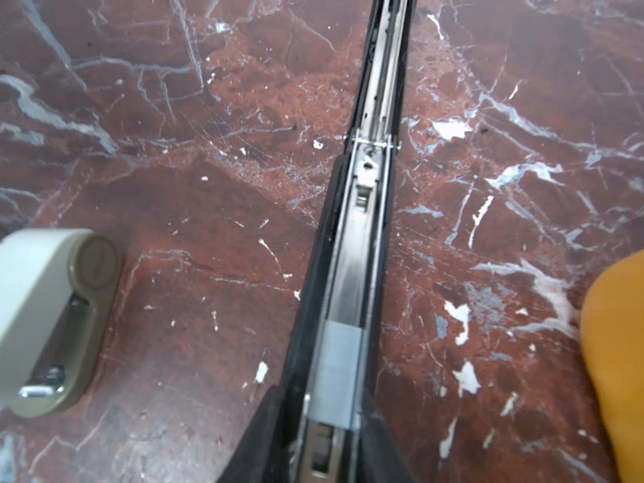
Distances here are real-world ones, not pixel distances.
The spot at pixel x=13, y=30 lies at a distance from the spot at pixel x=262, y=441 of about 31 centimetres.
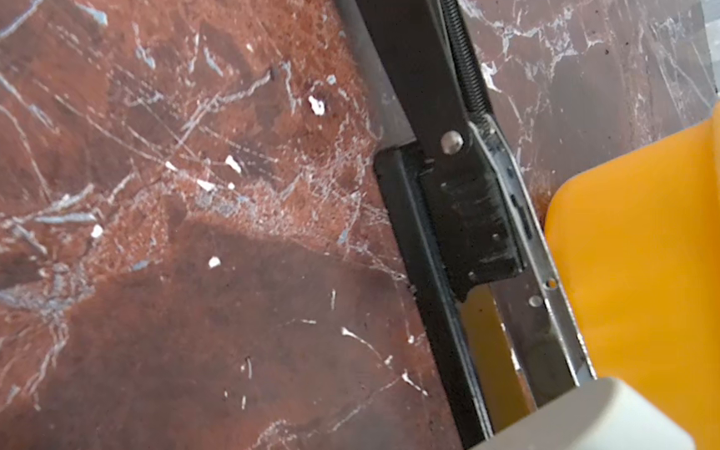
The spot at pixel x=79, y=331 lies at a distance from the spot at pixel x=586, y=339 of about 22 centimetres.
